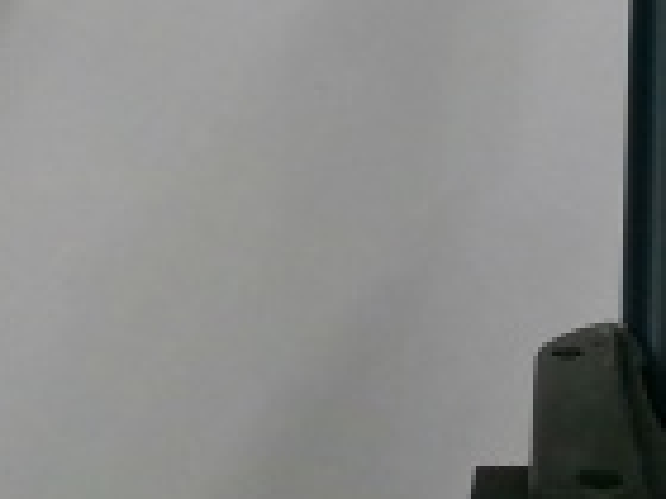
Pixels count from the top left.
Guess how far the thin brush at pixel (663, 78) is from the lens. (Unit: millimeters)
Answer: 88 mm
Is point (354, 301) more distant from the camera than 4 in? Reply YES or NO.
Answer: YES
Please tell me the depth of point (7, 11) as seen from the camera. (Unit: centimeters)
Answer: 21.7 cm
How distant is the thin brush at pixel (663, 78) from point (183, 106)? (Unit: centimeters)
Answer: 13.3 cm
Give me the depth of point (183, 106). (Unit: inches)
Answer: 8.2 in
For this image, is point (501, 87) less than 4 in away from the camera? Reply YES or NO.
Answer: NO
